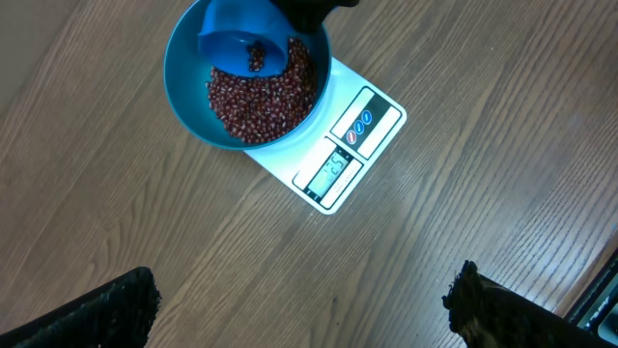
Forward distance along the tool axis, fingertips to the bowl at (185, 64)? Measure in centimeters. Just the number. 27.8
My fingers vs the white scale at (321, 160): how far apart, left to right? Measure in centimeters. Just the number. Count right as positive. +1.2
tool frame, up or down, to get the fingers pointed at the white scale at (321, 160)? down
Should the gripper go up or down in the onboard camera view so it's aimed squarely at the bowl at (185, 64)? up
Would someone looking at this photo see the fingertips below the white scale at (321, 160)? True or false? true
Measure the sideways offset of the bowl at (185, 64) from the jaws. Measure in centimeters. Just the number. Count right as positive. -13.2
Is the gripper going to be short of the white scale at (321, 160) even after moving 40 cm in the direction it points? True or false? false
